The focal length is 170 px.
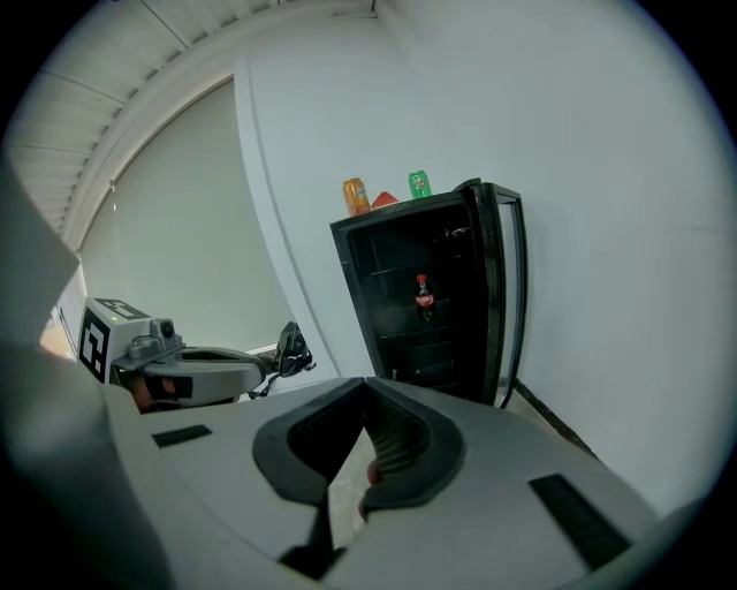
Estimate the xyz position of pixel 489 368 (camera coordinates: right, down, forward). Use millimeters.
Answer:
(375, 232, 454)

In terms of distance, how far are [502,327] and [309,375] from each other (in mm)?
996

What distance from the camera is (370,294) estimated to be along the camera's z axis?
526mm

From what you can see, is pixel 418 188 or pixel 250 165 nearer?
pixel 418 188

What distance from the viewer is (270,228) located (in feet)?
2.433

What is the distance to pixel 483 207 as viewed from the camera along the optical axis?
1.089 feet

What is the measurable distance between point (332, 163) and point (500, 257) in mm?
734

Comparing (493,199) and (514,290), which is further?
(514,290)

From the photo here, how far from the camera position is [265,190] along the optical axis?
690 millimetres

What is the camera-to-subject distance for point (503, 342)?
0.406 metres

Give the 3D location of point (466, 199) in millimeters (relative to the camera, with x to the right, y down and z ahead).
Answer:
(240, -231, 367)

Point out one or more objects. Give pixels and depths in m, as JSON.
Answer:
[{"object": "green can", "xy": [418, 183], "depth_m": 0.506}, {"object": "bottle", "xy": [423, 296], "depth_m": 0.552}]

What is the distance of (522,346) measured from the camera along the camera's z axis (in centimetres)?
65.8

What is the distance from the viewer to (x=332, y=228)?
0.440m

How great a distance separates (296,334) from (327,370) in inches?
11.10

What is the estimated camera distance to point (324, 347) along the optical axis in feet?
3.034

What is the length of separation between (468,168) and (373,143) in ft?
1.352

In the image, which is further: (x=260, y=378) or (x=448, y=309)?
(x=448, y=309)
